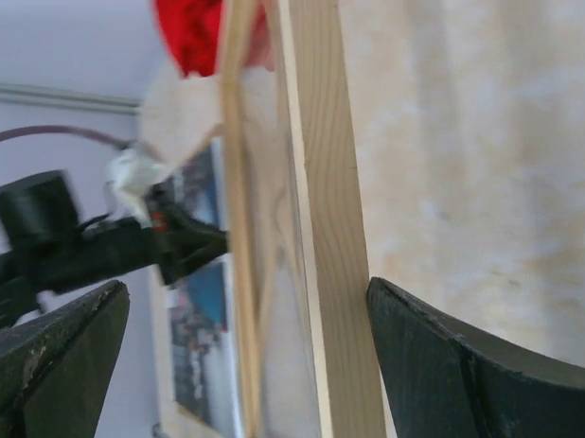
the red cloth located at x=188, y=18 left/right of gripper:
left
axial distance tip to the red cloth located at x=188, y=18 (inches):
16.3
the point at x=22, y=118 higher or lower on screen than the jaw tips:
higher
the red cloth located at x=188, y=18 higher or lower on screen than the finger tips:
higher
